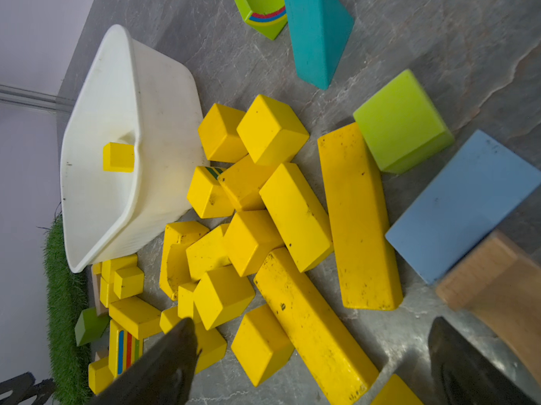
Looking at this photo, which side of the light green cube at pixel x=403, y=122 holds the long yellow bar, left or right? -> left
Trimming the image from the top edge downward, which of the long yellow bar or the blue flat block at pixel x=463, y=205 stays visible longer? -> the long yellow bar
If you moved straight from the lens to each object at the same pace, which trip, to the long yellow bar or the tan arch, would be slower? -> the long yellow bar
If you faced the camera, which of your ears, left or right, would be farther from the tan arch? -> right
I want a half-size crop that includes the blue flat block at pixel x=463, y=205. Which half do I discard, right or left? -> left
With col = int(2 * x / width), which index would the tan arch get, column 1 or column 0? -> column 1
